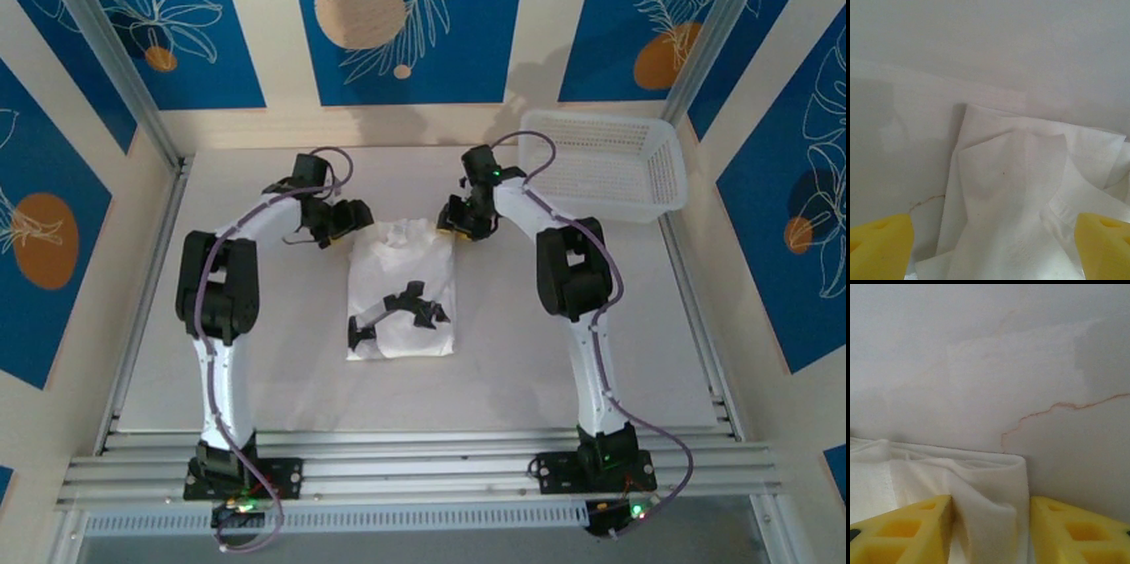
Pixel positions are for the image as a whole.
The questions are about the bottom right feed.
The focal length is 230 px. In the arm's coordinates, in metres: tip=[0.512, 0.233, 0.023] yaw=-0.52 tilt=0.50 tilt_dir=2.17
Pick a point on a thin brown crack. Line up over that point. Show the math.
Thin brown crack: pixel (1066, 406)
Going straight down, the gripper lands at: (992, 505)
Error right in the picture ≈ 0.025 m
Error up in the picture ≈ 0.042 m
Picture right, in the arm's axes = (cos(yaw), sin(yaw)) = (cos(-0.52), sin(-0.52)) = (0.868, -0.497)
Picture up, in the arm's axes = (-sin(yaw), cos(yaw)) = (0.497, 0.868)
Move = error right * picture right + error up * picture up = 0.025 * (0.868, -0.497) + 0.042 * (0.497, 0.868) = (0.043, 0.024) m
Goal = tip + move = (0.512, 0.233) + (0.043, 0.024) = (0.555, 0.257) m
Length of the move = sqrt(0.043^2 + 0.024^2) = 0.049 m
Lined up before moving (within 0.02 m)? 0.049 >= 0.02, so no
